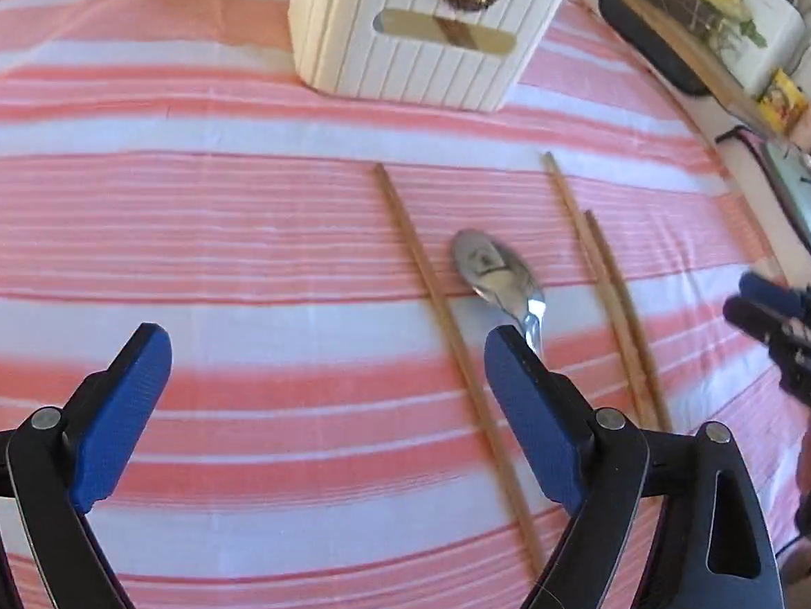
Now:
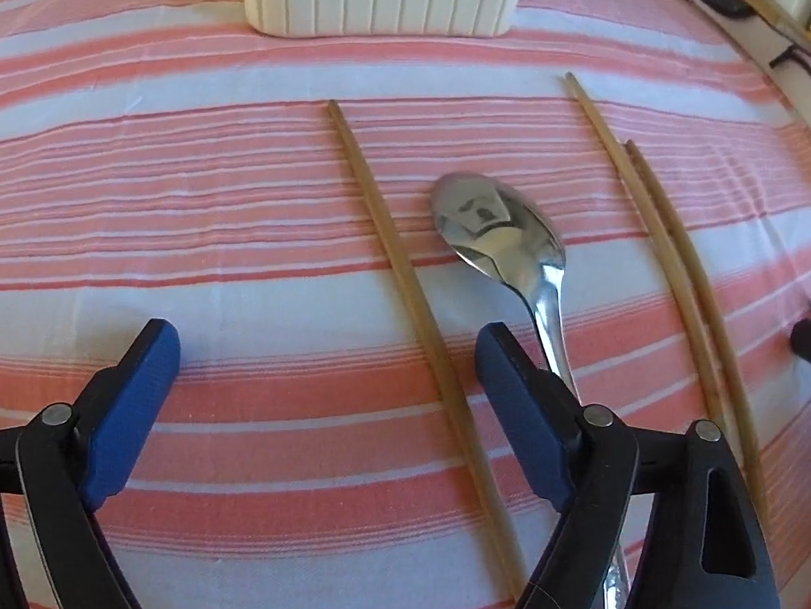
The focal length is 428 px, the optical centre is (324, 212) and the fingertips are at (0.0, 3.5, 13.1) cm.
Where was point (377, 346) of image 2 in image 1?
[425, 352]
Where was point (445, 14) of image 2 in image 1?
[459, 93]
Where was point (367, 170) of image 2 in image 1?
[410, 224]
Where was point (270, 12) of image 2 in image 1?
[325, 74]
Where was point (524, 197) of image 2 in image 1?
[514, 250]
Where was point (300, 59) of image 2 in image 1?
[349, 120]
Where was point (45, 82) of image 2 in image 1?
[111, 101]
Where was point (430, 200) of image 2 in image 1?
[451, 249]
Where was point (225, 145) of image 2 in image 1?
[300, 191]
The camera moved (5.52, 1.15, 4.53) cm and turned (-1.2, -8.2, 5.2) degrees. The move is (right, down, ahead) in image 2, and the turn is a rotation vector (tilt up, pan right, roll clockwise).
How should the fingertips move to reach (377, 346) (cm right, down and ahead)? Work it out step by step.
In image 1: (425, 352)
Lens distortion: small
Corrected for the turn = (425, 352) rotated by (1.2, 8.2, -5.2) degrees = (504, 336)
Disparity in x = 504 − 377 = 127 px
Pixels from centre = 504 − 324 = 180 px
Depth = (focal length × move right − pixels from centre × move ahead) / disparity = (428 × 5.52 − 180 × 4.53) / 127 = (2362.56 − 815.4) / 127 = 1547.16 / 127 = 12.2 cm
Right of the camera = (x − centre x) × depth / focal length = (377 − 324) × 12.2 / 428 = 1.5 cm
Down from the camera = (y − centre y) × depth / focal length = (346 − 212) × 12.2 / 428 = 3.8 cm
Offset = (right, down, depth) − fingertips = (1.5, 3.8, 12.2) − (0.0, 3.5, 13.1) = (1.5, 0.3, -0.9) cm
Would the fingertips close on that exact spot? yes
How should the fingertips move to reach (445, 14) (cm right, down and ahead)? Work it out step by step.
In image 1: (459, 93)
Lens distortion: noticeable, but triangulation still works here
Corrected for the turn = (459, 93) rotated by (1.2, 8.2, -5.2) degrees = (518, 61)
Disparity in x = 518 − 445 = 73 px
Pixels from centre = 518 − 324 = 194 px
Depth = (focal length × move right − pixels from centre × move ahead) / disparity = (428 × 5.52 − 194 × 4.53) / 73 = (2362.56 − 878.82) / 73 = 1483.74 / 73 = 20.3 cm
Right of the camera ≈ 6.4 cm
Down from the camera ≈ -10.5 cm
Offset = (right, down, depth) − fingertips = (6.4, -10.5, 20.3) − (0.0, 3.5, 13.1) = (6.4, -14.0, 7.2) cm
Would the fingertips close on that exact spot? no
